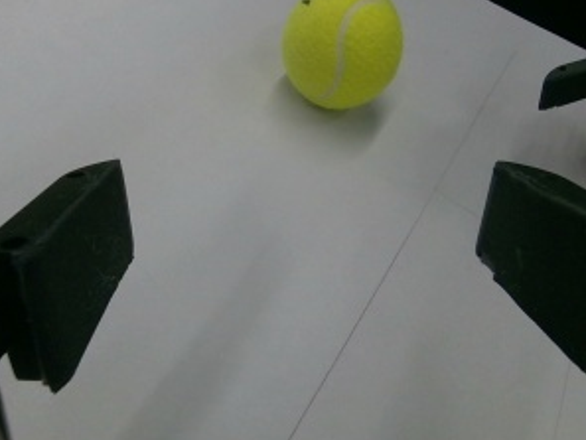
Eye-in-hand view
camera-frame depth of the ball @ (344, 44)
Roughly 0.211 metres
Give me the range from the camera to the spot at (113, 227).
Roughly 0.093 metres
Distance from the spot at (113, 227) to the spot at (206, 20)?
Roughly 0.229 metres
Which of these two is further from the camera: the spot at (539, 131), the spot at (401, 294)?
The spot at (539, 131)
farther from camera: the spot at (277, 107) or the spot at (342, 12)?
The spot at (277, 107)
